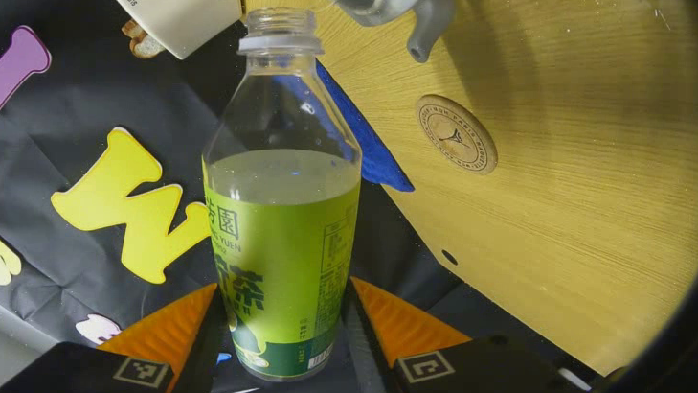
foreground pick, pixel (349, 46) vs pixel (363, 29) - pixel (363, 29)
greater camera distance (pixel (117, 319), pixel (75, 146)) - pixel (117, 319)
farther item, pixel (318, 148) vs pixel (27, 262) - pixel (27, 262)
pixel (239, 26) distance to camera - 46 centimetres
